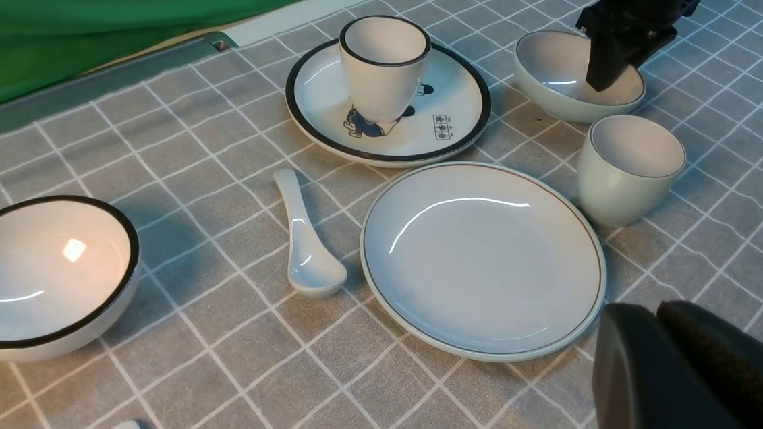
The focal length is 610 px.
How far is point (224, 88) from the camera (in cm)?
57.5
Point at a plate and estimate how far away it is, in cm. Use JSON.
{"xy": [483, 259], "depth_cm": 46.2}
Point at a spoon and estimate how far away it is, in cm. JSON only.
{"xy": [316, 269], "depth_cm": 43.5}
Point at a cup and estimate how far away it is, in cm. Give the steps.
Location: (384, 45)
Edge pixels: (384, 15), (384, 123)
Size in the image = 123 - 15 = 108 px
Actual size: about 9.3 cm
Distance from the camera = focal length * actual size / size in the image = 610 * 9.3 / 108 = 52.5 cm
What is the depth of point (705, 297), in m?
0.47
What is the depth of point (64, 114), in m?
0.53
